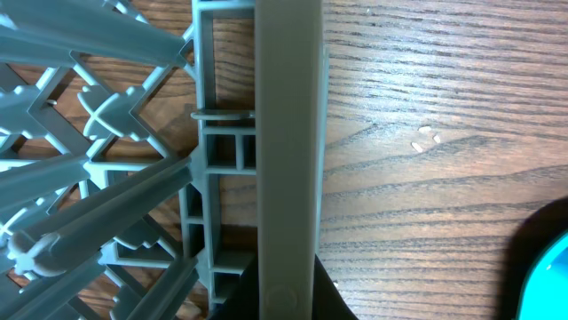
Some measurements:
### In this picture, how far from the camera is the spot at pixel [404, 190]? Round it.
Close to 0.15 meters.

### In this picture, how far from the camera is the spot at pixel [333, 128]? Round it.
Close to 0.15 meters.

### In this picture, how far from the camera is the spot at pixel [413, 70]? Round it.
Close to 0.14 meters.

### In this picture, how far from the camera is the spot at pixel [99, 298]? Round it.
Close to 0.18 meters.

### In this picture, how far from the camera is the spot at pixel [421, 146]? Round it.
Close to 0.14 meters.

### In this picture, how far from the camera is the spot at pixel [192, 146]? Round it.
Close to 0.15 meters.

